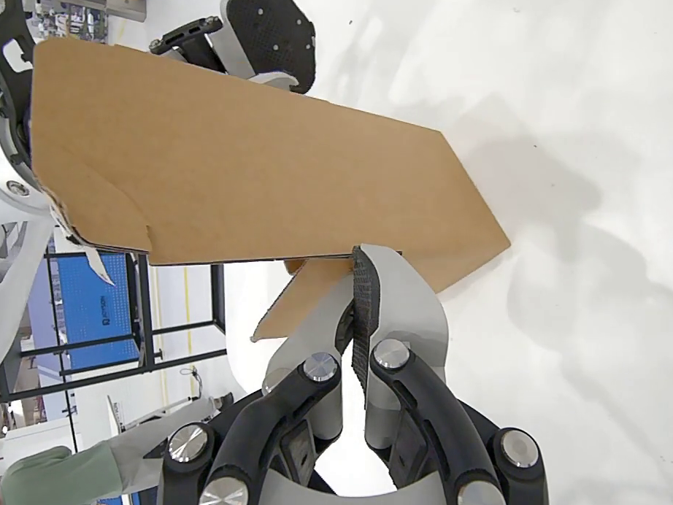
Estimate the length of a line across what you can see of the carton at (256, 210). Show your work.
True span ≈ 17.2 cm
Endpoints: (32, 150), (475, 269)
Apparent span = √((475 - 32)² + (269 - 150)²) = 459 px
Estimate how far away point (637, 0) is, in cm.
12.4
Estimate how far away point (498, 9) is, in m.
0.168
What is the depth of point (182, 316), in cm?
321.6
